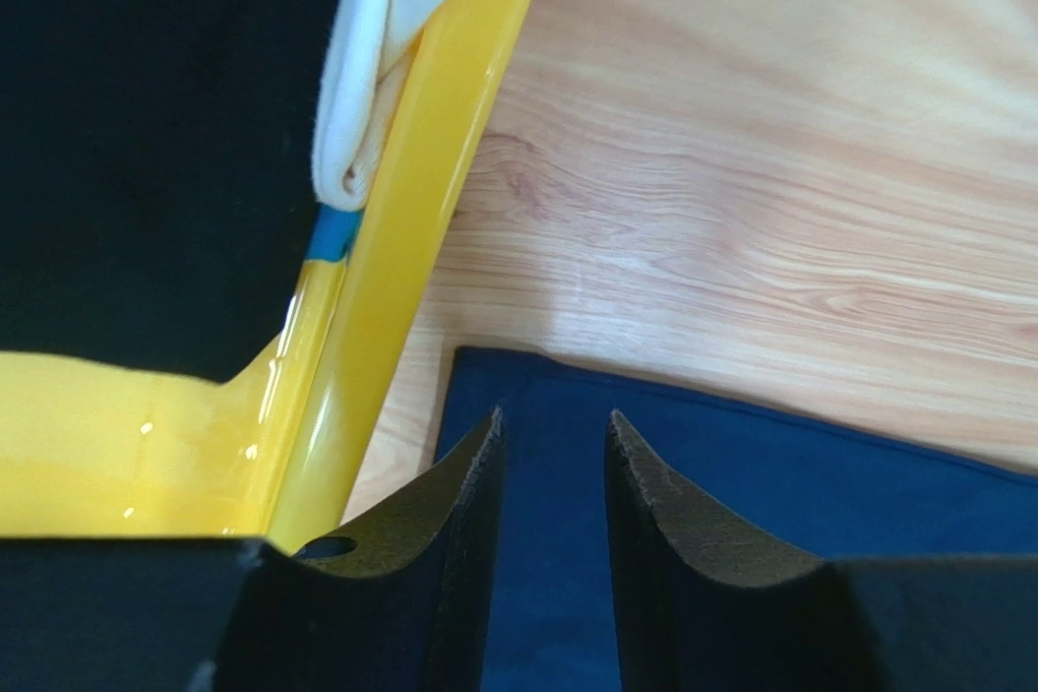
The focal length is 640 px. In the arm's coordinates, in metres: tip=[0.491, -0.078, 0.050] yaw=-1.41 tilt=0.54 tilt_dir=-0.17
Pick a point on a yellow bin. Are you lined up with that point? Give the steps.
Yellow bin: pixel (73, 447)
Spot straight below the gripper: (533, 372)
Error right in the picture: about -0.120 m
Error up in the picture: about -0.013 m
Picture right, in the arm's axes = (cos(yaw), sin(yaw)) = (cos(-1.41), sin(-1.41)) = (0.160, -0.987)
Picture up, in the arm's axes = (-sin(yaw), cos(yaw)) = (0.987, 0.160)
Move = error right * picture right + error up * picture up = -0.120 * (0.160, -0.987) + (-0.013) * (0.987, 0.160) = (-0.032, 0.116) m
Target = tip + move = (0.491, -0.078) + (-0.032, 0.116) = (0.459, 0.038) m
Distance to move = sqrt((-0.032)^2 + 0.116^2) = 0.120 m
Lined up (within 0.02 m)? 0.120 >= 0.02, so no
